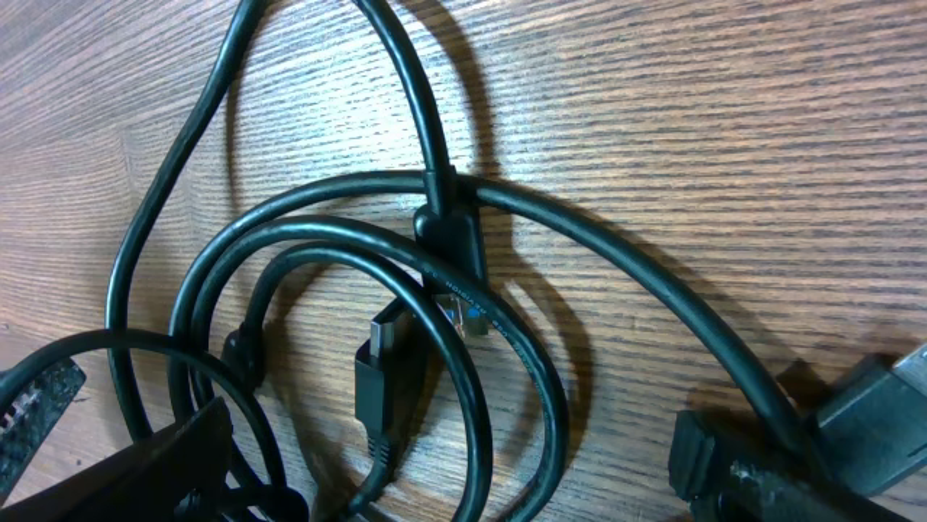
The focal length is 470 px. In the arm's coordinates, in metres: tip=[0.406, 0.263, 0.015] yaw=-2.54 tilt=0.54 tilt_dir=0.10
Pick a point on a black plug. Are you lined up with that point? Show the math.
Black plug: at (386, 380)
Where the gripper would land: (490, 400)
Offset right in the picture ≈ -0.025 m
Offset up in the picture ≈ 0.002 m
Picture right, in the arm's axes = (cos(yaw), sin(yaw)) = (cos(-2.54), sin(-2.54)) = (-0.824, -0.566)
Picture up, in the arm's axes = (-sin(yaw), cos(yaw)) = (0.566, -0.824)
Move = offset right · picture right + offset up · picture up = -0.025 · (-0.824, -0.566) + 0.002 · (0.566, -0.824) = (0.022, 0.013) m
New position = tip + move = (0.406, 0.263) + (0.022, 0.013) = (0.428, 0.276) m
Length of the move = √(0.022² + 0.013²) = 0.026 m
Lined up (within 0.02 m)? 0.026 ≥ 0.02, so no
